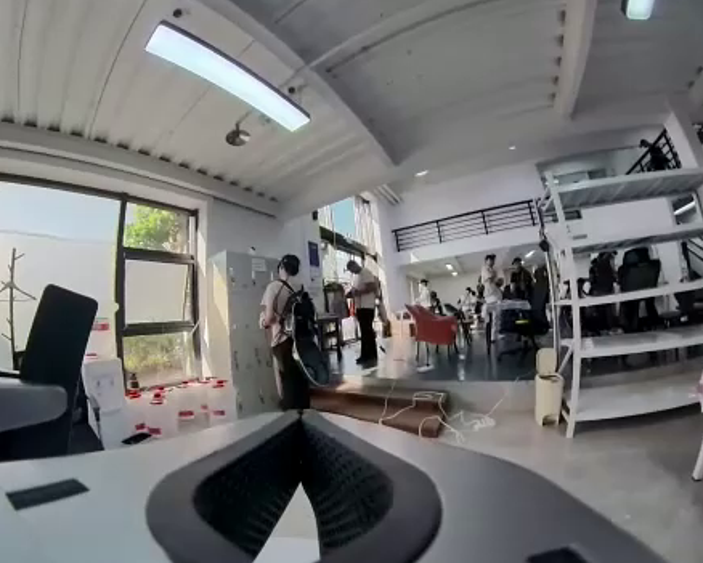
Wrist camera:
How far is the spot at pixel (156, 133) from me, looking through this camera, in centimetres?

About 161.2 cm.

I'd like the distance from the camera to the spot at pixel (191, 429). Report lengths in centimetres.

About 171.9 cm.

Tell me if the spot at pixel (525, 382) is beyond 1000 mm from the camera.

Yep.

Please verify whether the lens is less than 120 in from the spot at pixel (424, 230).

Nope.

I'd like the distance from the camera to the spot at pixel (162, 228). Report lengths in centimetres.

About 229.5 cm.

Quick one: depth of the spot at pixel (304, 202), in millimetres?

About 3326 mm.

